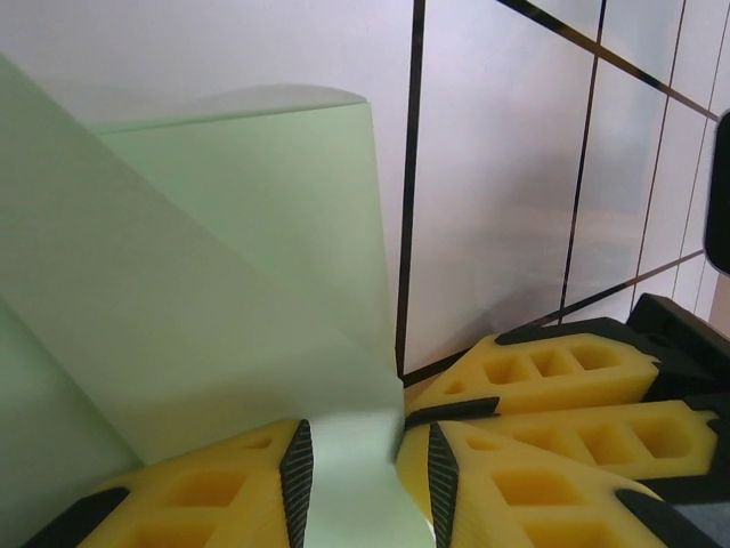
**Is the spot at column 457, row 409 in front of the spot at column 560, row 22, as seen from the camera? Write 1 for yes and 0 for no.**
1

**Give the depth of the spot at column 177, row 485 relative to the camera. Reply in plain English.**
I'd say 7 cm.

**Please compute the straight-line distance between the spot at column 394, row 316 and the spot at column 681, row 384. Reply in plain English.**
It comes to 7 cm.

